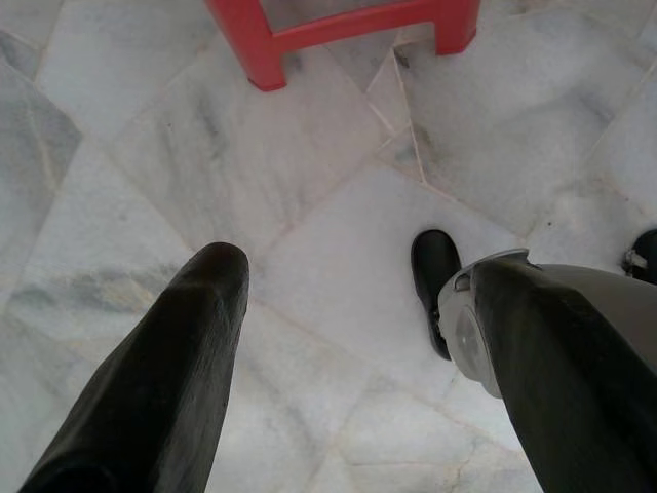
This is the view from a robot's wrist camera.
The distance between the camera and point x=540, y=22 comes out to 58 cm.
In this image, the depth of point x=462, y=195 is roughly 61 cm.
The 3D distance between the marble floor seen at x=308, y=185 and point x=390, y=297 comes to 21 cm.
The distance from the camera to the marble floor seen at x=308, y=185 is 63 cm.
